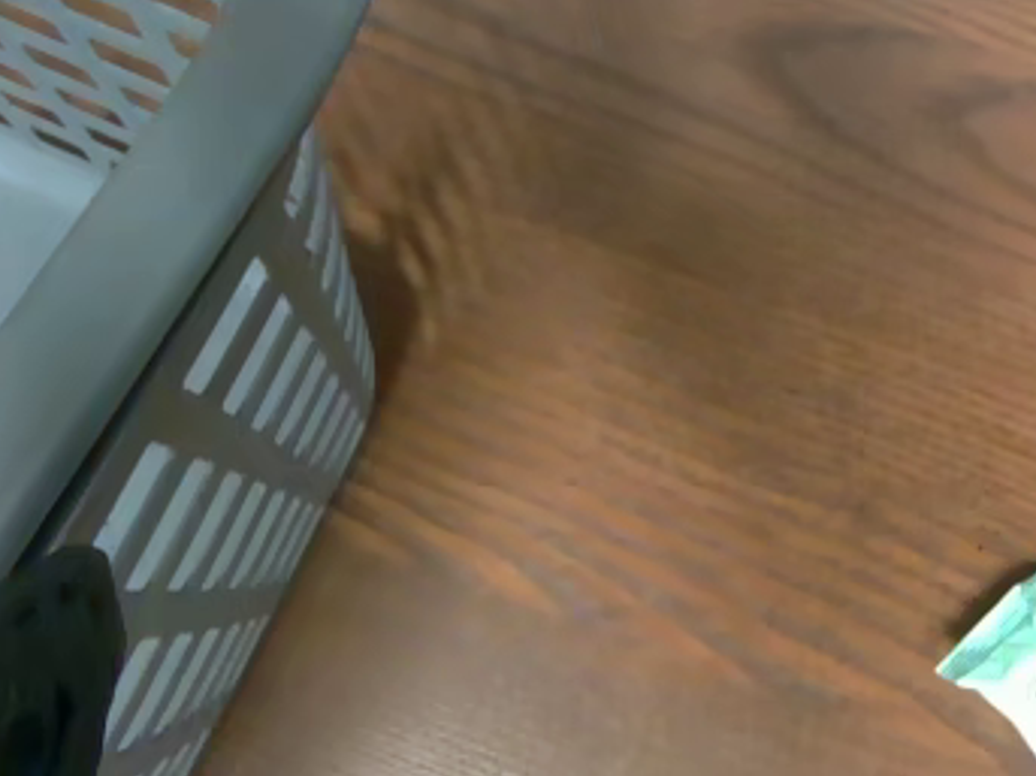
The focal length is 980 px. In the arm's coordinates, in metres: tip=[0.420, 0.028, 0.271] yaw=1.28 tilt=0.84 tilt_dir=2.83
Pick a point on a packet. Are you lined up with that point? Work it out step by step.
Packet: at (1001, 659)
Spot straight below the gripper: (551, 640)
Offset right in the picture ~ 0.163 m
Offset up in the picture ~ -0.005 m
Picture right, in the arm's axes = (cos(yaw), sin(yaw)) = (cos(1.28), sin(1.28)) = (0.287, 0.958)
Picture up, in the arm's axes = (-sin(yaw), cos(yaw)) = (-0.958, 0.287)
Move = offset right * picture right + offset up * picture up = 0.163 * (0.287, 0.958) + (-0.005) * (-0.958, 0.287) = (0.052, 0.155) m
Goal = tip + move = (0.420, 0.028) + (0.052, 0.155) = (0.472, 0.183) m
Distance to move = sqrt(0.052**2 + 0.155**2) = 0.163 m
Lined up (within 0.02 m)? 0.163 >= 0.02, so no
